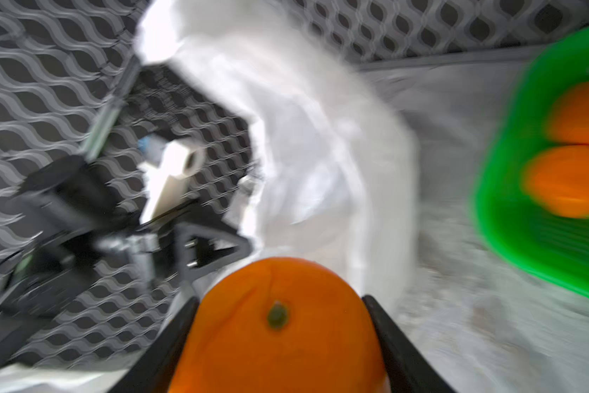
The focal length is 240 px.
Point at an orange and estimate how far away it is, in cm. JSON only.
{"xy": [280, 333], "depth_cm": 6.8}
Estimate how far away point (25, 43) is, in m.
0.46
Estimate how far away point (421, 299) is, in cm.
35.2
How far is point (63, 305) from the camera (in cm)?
25.6
